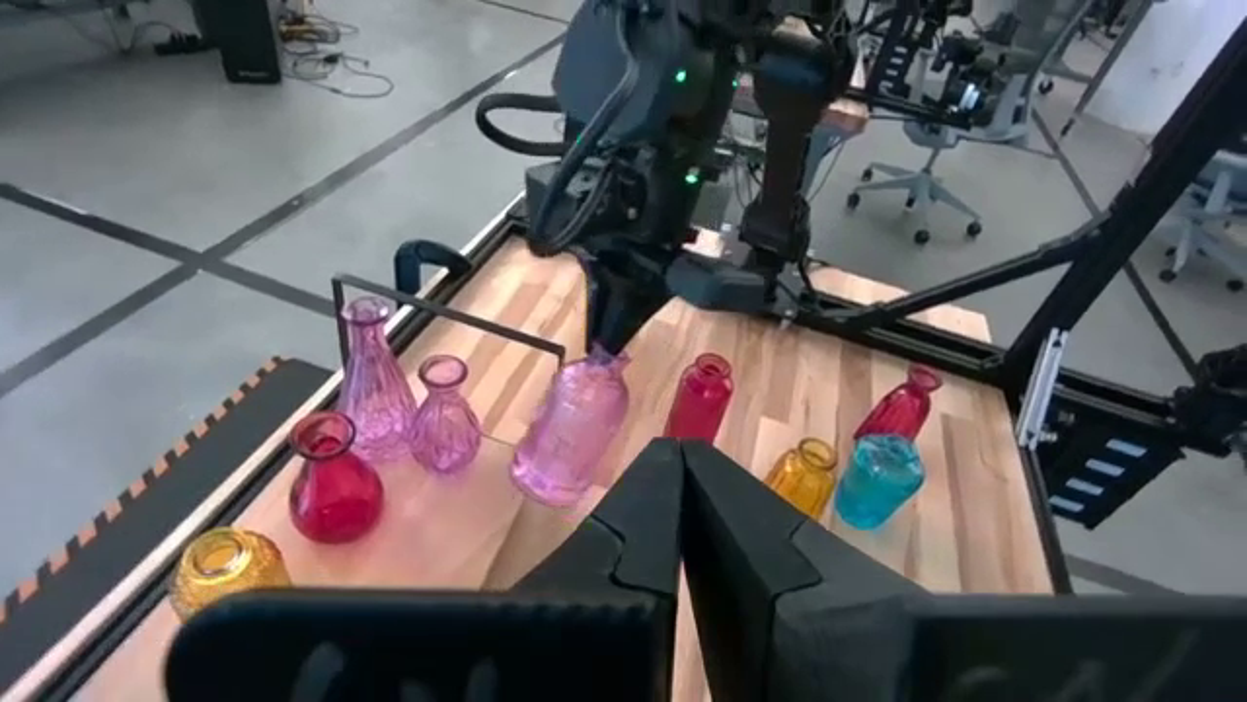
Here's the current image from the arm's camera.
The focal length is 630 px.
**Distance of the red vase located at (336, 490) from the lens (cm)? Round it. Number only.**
46

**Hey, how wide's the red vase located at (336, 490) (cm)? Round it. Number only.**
6

